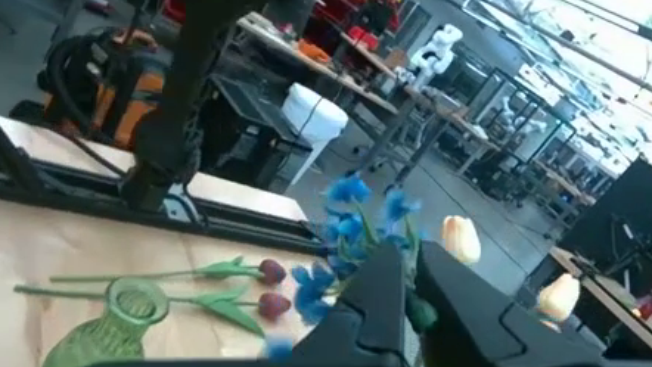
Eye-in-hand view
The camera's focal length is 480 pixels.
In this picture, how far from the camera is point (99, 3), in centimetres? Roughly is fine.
~352 cm
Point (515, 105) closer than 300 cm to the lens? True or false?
false
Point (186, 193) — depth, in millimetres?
~758 mm
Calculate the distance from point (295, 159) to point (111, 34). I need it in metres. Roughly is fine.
~1.11 m
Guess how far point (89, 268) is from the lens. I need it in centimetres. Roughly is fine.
~57 cm
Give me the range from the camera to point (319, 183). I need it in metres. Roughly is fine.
~3.71 m
